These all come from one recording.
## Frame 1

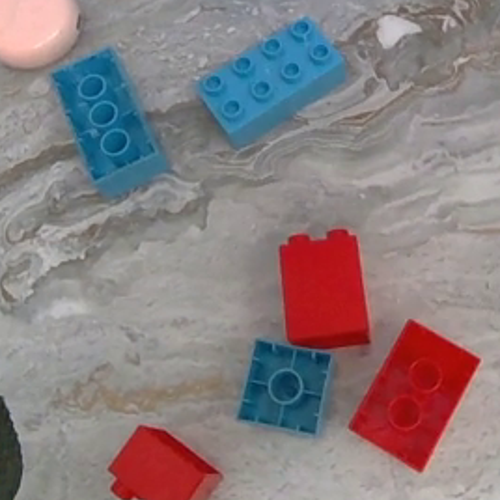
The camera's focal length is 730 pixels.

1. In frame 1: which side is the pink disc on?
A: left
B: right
A
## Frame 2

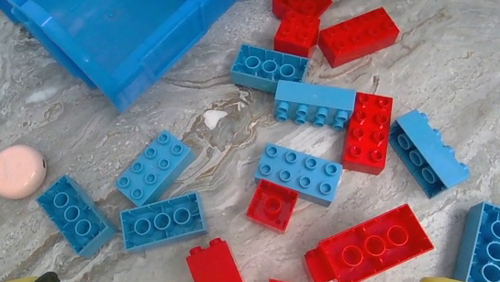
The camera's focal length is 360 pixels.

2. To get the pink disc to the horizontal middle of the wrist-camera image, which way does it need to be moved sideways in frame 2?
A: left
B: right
B
